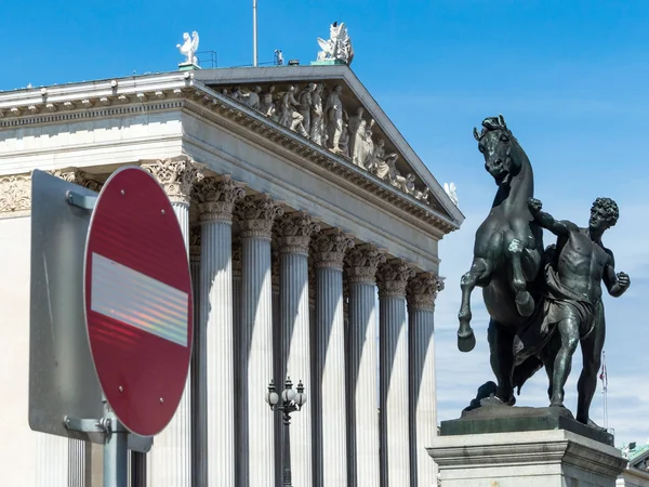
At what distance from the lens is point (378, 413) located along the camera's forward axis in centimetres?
7231

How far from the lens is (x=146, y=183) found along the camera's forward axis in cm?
538

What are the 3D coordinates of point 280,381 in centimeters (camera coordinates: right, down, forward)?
(-190, 597, 6738)

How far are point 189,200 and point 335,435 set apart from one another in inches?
578

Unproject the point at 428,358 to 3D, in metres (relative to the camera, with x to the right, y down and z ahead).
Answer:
(5.25, 5.79, 78.31)

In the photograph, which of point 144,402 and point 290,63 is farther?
point 290,63

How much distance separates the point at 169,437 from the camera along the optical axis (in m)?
54.3

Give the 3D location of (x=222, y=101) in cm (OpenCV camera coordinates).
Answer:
(-383, -533, 5831)

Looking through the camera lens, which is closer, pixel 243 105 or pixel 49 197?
pixel 49 197

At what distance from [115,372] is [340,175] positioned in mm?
63729

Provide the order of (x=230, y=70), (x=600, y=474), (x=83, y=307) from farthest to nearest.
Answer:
(x=230, y=70) > (x=600, y=474) > (x=83, y=307)

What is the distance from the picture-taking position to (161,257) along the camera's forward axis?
17.3 feet

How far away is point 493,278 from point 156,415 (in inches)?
391

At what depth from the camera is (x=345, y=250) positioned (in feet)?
229

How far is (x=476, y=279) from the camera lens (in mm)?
14609

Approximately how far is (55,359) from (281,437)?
64475 millimetres

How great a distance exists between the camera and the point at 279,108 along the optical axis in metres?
64.4

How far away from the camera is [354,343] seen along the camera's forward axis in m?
71.1

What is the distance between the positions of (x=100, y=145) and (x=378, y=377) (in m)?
21.7

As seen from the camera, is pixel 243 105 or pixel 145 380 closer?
pixel 145 380

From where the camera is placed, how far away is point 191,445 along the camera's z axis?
193 ft

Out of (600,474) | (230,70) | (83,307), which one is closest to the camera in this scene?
(83,307)

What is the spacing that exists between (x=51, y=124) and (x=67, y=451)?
12352 mm
